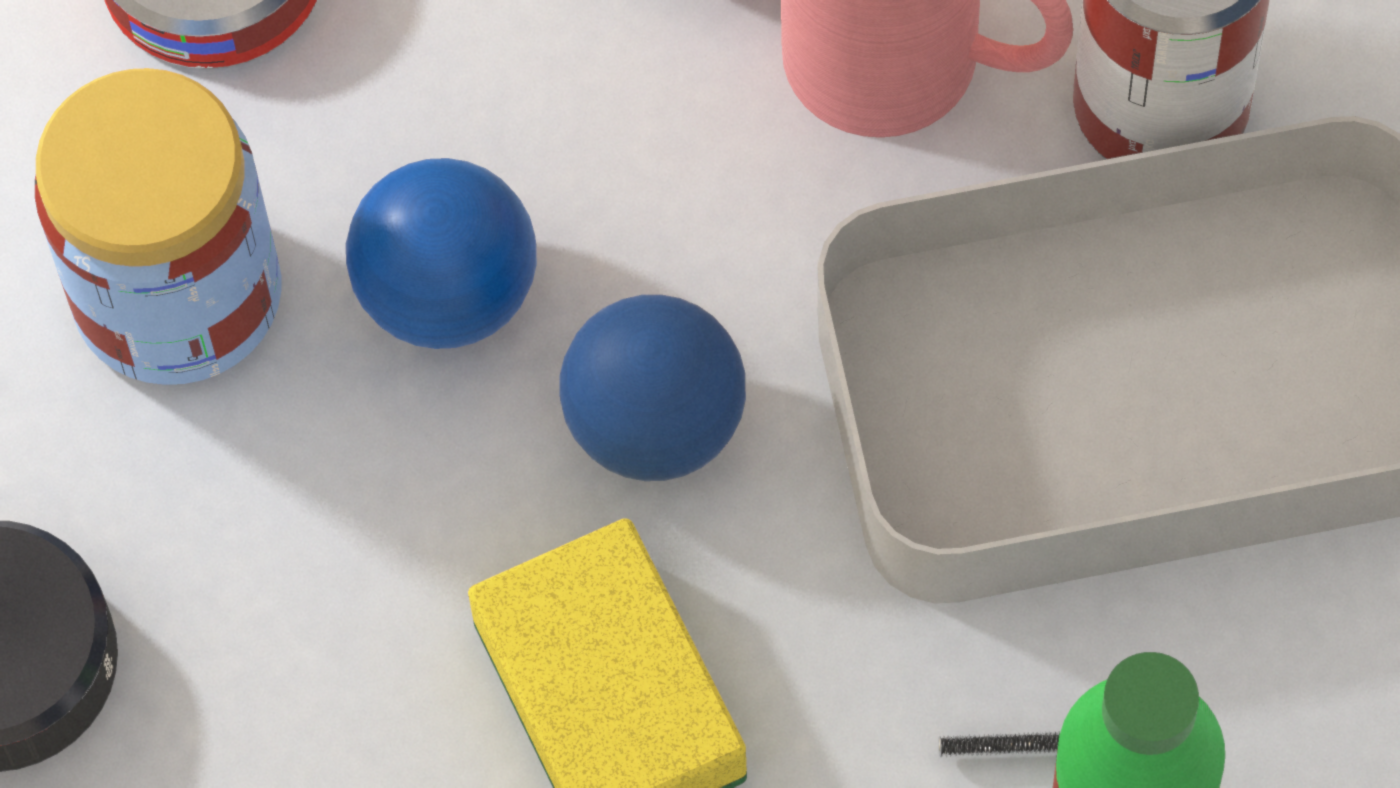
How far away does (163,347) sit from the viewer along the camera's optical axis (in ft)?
5.679

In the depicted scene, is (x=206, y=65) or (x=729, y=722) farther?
(x=206, y=65)

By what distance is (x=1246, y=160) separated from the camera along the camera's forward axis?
5.780 feet

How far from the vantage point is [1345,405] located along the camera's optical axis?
68.88 inches

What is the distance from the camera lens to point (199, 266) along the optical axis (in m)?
1.683

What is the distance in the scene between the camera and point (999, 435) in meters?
1.748

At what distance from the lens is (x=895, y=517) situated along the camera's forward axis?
1.736m

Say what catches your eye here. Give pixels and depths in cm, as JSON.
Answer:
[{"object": "ball", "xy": [441, 253], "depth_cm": 171.4}]

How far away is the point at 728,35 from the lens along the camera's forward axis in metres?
1.820

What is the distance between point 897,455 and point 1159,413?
0.315 feet

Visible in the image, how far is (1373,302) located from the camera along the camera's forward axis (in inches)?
69.52

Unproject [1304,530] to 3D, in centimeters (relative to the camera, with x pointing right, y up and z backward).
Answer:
(21.6, -4.9, -172.8)

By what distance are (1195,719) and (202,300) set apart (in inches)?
15.63

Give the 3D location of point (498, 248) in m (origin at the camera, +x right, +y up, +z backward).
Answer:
(-0.072, 0.052, -1.721)

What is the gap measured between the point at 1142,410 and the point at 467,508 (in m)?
0.246

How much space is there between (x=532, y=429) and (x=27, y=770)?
0.219 m
